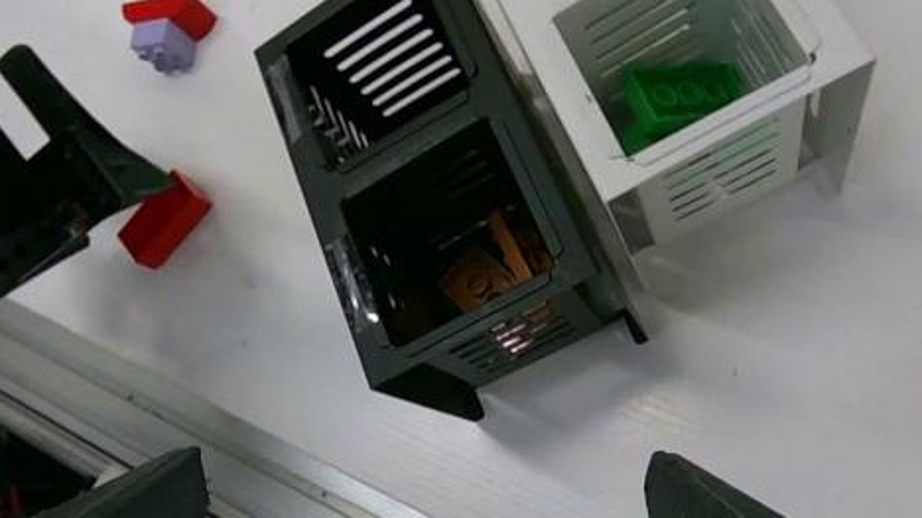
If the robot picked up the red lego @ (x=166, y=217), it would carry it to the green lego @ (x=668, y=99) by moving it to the right in the frame.
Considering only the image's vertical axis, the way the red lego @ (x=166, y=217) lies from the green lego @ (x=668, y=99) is down.
